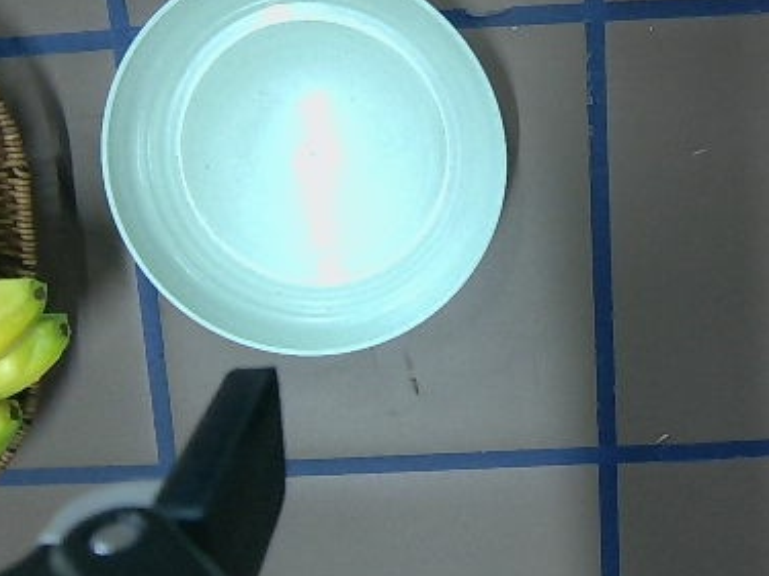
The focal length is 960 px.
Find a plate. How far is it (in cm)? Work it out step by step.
Position in the image: (302, 144)
Edges: (101, 154), (505, 154)
Apparent size = 505 - 101 = 404 px
Real size ≈ 19.7 cm
Depth = focal length * real size / apparent size = 960 * 19.7 / 404 = 46.8 cm
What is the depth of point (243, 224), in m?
0.490
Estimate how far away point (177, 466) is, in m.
0.115
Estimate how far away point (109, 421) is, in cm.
51.7
